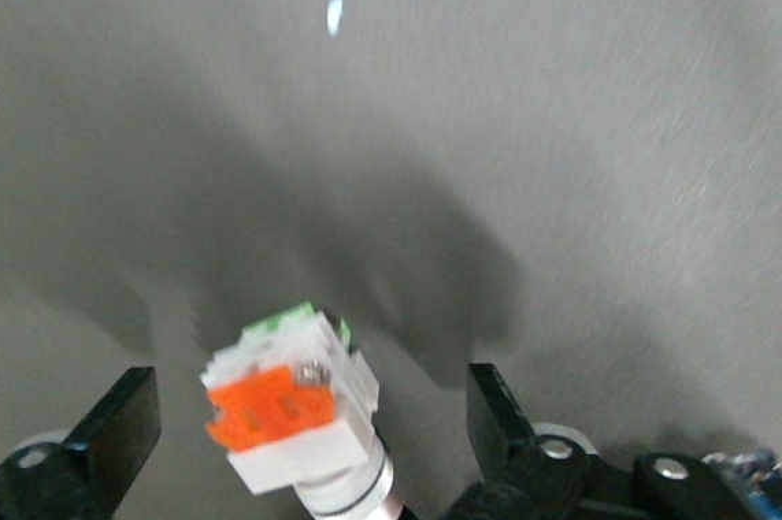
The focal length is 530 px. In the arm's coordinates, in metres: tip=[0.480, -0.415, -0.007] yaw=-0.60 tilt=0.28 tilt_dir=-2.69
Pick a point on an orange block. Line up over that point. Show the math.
Orange block: pixel (295, 415)
Spot straight below the gripper: (314, 400)
Error right in the picture ~ 0.002 m
Error up in the picture ~ 0.021 m (measured parallel to the ground, though from here the point appears below the landing spot)
Picture right, in the arm's axes = (cos(yaw), sin(yaw)) = (cos(-0.60), sin(-0.60)) = (0.825, -0.565)
Picture up, in the arm's axes = (-sin(yaw), cos(yaw)) = (0.565, 0.825)
Move = error right * picture right + error up * picture up = 0.002 * (0.825, -0.565) + 0.021 * (0.565, 0.825) = (0.014, 0.016) m
Goal = tip + move = (0.480, -0.415) + (0.014, 0.016) = (0.494, -0.399) m
Length of the move = sqrt(0.014**2 + 0.016**2) = 0.021 m
Lined up already (within 0.02 m)? 0.021 >= 0.02, so no
